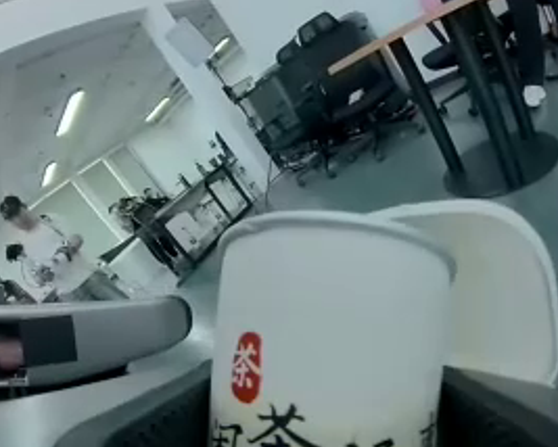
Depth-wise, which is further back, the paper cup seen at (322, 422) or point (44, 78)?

point (44, 78)

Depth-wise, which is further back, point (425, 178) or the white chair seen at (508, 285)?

point (425, 178)

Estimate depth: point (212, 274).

239.3 cm

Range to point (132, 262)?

480.3 cm

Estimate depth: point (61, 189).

654.2 cm

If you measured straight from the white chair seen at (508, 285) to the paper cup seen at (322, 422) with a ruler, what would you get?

22.5 cm

